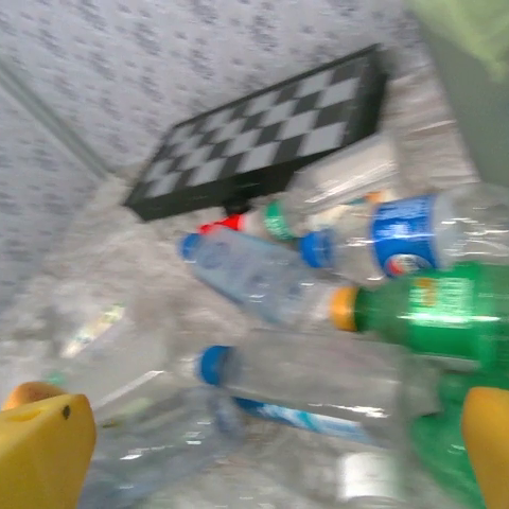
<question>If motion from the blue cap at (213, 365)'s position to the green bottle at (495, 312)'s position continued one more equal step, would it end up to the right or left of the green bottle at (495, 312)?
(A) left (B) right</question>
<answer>(B) right</answer>
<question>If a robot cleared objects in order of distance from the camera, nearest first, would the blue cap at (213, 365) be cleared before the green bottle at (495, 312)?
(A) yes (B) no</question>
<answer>(B) no</answer>
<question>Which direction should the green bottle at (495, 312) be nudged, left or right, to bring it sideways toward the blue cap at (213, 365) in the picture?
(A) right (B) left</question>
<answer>(B) left</answer>
